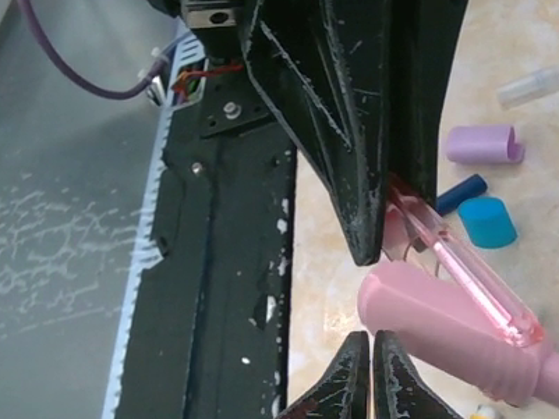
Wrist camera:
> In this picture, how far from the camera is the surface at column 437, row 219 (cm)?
16.6 cm.
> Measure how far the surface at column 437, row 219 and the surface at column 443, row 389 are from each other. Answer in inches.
6.5 in.
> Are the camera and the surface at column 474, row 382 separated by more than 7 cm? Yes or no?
Yes.
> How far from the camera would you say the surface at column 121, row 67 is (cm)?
62.9 cm.
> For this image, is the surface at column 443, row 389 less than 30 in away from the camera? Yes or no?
Yes.
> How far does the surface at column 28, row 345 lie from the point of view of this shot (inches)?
18.7 in.
